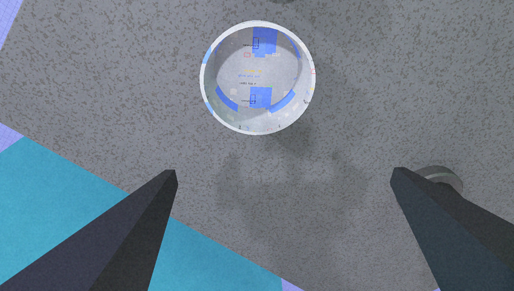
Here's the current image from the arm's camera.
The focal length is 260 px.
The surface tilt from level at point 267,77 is 0°.
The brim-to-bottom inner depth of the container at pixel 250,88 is 51mm.
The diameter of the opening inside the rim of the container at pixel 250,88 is 104mm.
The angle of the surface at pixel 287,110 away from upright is 5°.
